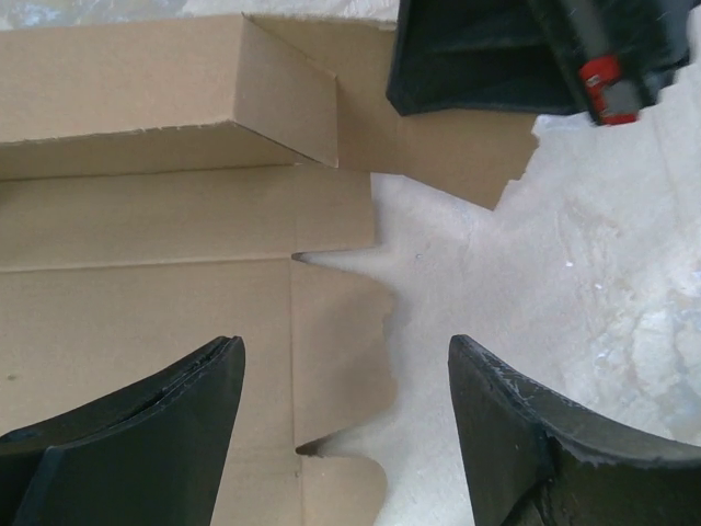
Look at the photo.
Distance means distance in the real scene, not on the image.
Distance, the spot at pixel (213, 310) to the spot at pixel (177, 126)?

~4.4in

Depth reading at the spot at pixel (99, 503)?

~2.7in

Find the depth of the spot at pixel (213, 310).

~9.4in

